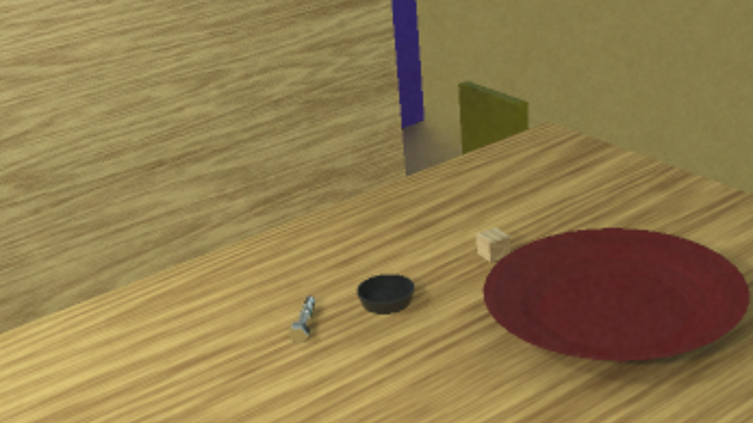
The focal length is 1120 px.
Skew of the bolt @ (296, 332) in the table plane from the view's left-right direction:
82 deg
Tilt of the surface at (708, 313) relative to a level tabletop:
24 deg
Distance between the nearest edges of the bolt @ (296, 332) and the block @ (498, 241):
16.5 centimetres
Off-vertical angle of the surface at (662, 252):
64 deg
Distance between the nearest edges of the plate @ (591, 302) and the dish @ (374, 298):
6.3 centimetres
